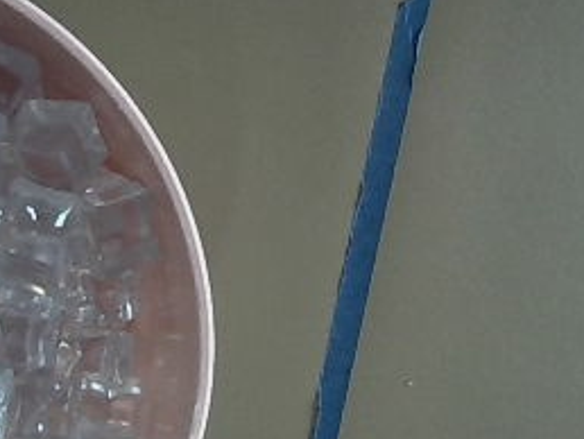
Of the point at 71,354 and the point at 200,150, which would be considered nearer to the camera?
the point at 71,354

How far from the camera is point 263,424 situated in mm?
360

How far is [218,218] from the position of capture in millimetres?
351

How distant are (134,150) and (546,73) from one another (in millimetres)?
148

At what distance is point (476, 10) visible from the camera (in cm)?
34.6

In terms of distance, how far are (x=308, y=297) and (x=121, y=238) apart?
81mm

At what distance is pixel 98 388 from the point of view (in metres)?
0.310

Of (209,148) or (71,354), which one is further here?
(209,148)

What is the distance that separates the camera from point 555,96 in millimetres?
351

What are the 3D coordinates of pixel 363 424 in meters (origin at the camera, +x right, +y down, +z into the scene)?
(0.024, 0.071, 0.362)

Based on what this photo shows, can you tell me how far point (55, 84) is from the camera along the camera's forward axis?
294 mm

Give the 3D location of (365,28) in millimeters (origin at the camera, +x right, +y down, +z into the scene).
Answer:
(24, -63, 345)

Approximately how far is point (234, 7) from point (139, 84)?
0.132 feet

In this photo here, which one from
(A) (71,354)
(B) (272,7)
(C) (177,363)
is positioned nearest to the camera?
(C) (177,363)

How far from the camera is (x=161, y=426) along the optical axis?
289 mm

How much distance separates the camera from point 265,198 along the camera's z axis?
35.1 centimetres

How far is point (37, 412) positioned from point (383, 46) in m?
0.160

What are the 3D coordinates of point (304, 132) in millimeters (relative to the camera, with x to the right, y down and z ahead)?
(4, -29, 349)

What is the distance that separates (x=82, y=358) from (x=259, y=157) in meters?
0.089

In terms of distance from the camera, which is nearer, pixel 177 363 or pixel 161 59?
pixel 177 363

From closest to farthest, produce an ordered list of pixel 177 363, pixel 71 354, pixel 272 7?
pixel 177 363 < pixel 71 354 < pixel 272 7

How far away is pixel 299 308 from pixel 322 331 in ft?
0.036

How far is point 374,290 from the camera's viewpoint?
35.6 cm
